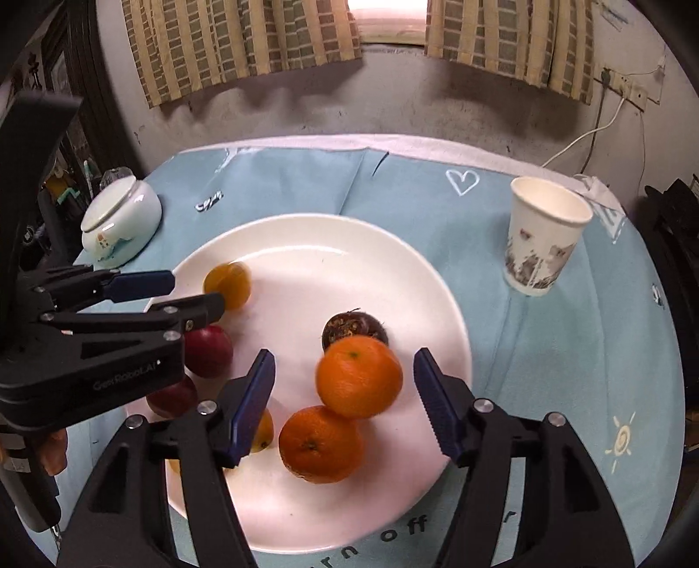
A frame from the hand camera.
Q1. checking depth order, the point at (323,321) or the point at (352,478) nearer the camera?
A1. The point at (352,478)

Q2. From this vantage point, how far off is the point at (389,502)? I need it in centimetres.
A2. 10 centimetres

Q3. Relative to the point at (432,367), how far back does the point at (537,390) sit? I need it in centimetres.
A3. 4 centimetres

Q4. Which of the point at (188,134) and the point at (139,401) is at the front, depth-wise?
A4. The point at (139,401)

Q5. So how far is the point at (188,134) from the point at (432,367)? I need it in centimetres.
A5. 128 centimetres

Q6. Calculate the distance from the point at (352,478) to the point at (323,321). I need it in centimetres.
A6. 11 centimetres

